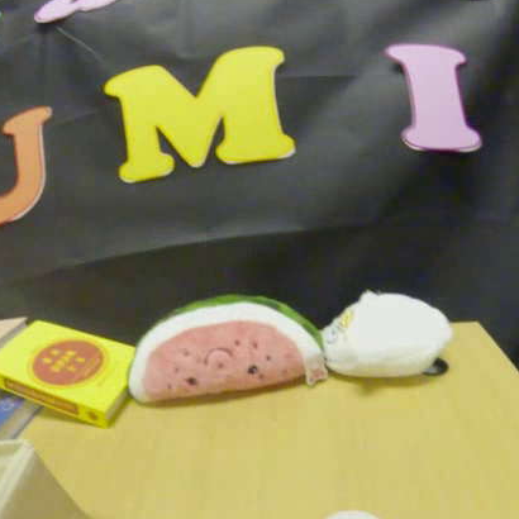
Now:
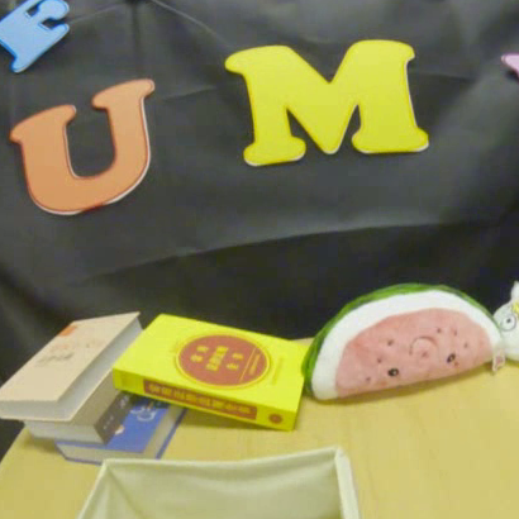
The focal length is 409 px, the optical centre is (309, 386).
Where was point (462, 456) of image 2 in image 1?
[220, 466]
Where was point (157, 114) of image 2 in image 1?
[52, 138]
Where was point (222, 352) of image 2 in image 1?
[69, 356]
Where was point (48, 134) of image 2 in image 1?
out of view
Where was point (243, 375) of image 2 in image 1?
[77, 377]
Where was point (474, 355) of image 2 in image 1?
[280, 367]
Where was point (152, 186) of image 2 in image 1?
[47, 203]
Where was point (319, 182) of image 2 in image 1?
[187, 195]
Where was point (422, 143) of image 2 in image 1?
[287, 149]
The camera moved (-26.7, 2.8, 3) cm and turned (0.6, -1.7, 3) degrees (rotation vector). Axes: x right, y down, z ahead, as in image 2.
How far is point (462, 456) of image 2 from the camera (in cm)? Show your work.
Match in image 1: (220, 466)
Lens distortion: too large to triangulate
Estimated depth ≈ 44.9 cm
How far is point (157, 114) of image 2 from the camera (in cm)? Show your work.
Match in image 1: (52, 138)
Lens distortion: too large to triangulate
Estimated depth ≈ 57.2 cm
